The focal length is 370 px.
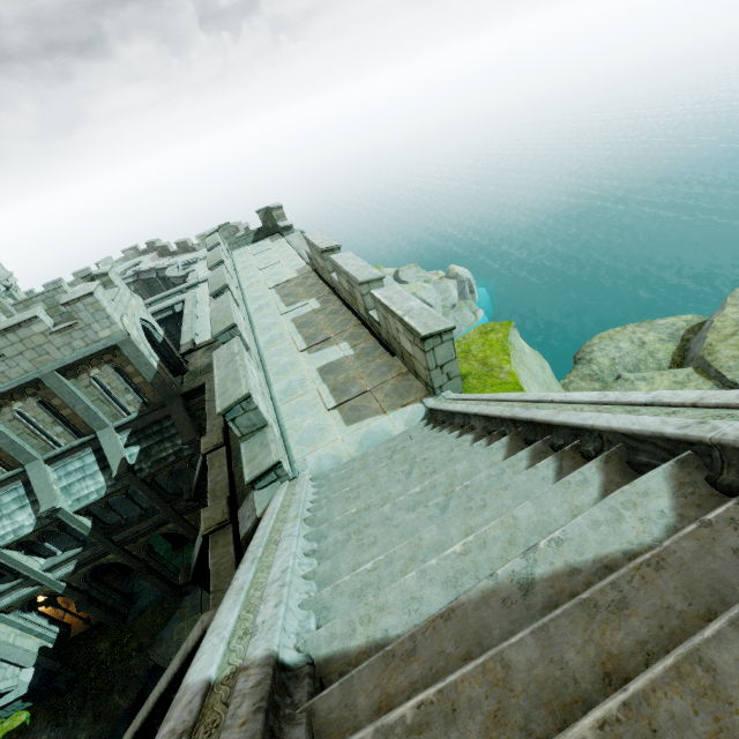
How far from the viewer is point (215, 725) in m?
1.53

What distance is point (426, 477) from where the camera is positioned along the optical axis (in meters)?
3.60

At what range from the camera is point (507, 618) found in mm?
1593

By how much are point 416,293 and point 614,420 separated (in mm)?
37633

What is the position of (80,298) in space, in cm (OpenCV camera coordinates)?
(-1110, -273, 1418)

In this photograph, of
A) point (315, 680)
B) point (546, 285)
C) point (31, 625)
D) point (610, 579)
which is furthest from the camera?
point (546, 285)

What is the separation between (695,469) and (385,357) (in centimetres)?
641

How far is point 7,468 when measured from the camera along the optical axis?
16.5 meters

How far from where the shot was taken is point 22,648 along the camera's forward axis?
60.2 feet

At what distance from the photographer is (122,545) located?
61.7ft

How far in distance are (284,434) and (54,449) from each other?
53.1 feet

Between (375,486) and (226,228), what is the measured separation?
18557 millimetres

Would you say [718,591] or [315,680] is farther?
[315,680]

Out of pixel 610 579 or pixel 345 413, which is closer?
pixel 610 579

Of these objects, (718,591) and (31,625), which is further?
(31,625)

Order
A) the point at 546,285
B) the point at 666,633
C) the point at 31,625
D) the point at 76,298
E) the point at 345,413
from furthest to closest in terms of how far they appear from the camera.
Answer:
the point at 546,285, the point at 31,625, the point at 76,298, the point at 345,413, the point at 666,633

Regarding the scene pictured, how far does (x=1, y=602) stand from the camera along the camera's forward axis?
17.9 metres

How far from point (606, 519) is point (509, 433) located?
1909mm

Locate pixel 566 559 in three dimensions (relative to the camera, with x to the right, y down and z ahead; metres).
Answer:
(0.90, 0.87, 1.69)

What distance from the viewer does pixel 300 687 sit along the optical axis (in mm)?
1700

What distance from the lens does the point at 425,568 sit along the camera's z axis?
6.81ft

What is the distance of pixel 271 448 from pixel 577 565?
5019 millimetres

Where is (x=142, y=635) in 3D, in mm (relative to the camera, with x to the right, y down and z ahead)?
(-12464, 14620, 20297)
